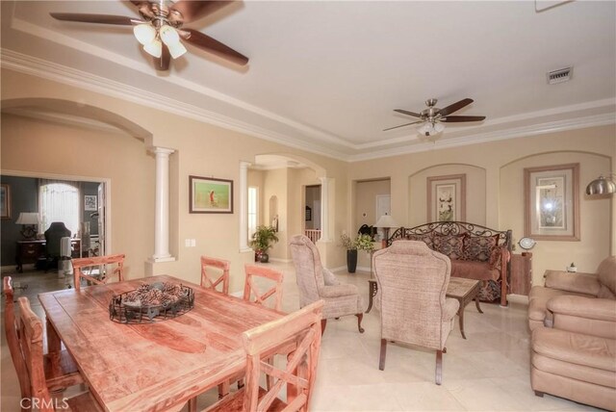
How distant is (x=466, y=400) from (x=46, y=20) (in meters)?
4.58

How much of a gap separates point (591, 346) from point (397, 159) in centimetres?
488

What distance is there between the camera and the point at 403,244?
8.07 ft

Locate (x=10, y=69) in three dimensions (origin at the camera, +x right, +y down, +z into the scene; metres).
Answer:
(-2.83, -1.29, 2.67)

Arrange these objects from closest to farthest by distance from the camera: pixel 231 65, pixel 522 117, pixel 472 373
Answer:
1. pixel 472 373
2. pixel 231 65
3. pixel 522 117

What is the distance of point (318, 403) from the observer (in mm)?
2133

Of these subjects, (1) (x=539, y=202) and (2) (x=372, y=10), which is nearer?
(2) (x=372, y=10)

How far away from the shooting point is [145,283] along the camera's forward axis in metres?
2.54

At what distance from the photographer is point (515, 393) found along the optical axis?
7.43 feet

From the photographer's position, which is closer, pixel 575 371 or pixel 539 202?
pixel 575 371

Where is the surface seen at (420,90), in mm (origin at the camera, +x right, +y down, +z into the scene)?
(1483, -1534, 3717)

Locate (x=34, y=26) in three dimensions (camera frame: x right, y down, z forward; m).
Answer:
(-2.34, -1.53, 2.40)

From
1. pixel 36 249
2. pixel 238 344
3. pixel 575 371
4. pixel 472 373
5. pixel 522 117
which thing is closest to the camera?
pixel 238 344

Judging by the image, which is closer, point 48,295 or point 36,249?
point 48,295

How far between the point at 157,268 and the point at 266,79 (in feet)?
9.26

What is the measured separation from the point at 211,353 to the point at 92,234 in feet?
28.6

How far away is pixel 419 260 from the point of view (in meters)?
2.39

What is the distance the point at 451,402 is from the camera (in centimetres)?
215

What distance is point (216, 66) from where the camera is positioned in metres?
3.10

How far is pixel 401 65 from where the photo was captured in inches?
122

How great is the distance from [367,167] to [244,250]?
12.5ft

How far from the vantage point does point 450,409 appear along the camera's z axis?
208cm

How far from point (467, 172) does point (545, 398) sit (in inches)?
175
